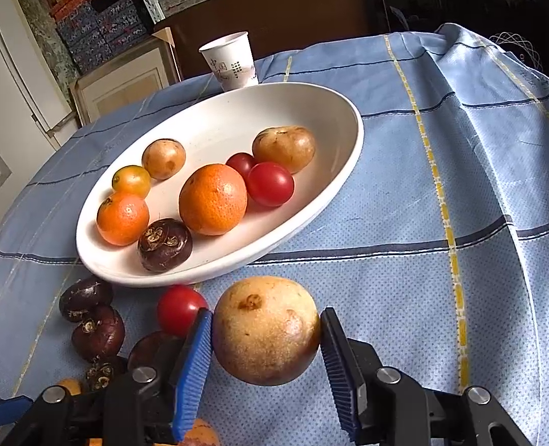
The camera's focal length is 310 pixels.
<question>From the camera, how far is the surface at 243,69? Tell me briefly.</question>
<answer>It's roughly 15.8 inches from the lens.</answer>
<question>Could you estimate how far the surface at 425,14 is from the camera? Tell me briefly.</question>
<answer>Maybe 33.6 inches.</answer>
<question>Give me the depth of the surface at 439,165. Tell me briefly.</question>
<answer>8.2 inches, roughly.</answer>
<question>What depth does the camera see the surface at 332,422 at? Tell me briefly.</question>
<answer>Its depth is about 4.7 inches.</answer>
<question>Which of the surface at 47,393 or the surface at 374,67 is the shorter distance from the camera? Tell me briefly.</question>
<answer>The surface at 47,393 is in front.</answer>
<question>How far do you reckon the surface at 360,206 is from the surface at 425,14? Tell me briefly.</question>
<answer>Straight line: 43.6 inches.</answer>
<question>how far away is the surface at 47,393 from the surface at 243,69
Tell me briefly.</question>
<answer>My estimate is 17.0 inches.</answer>
<question>distance camera the surface at 360,206
Tell me briefly.</question>
<answer>8.1 inches or so.</answer>
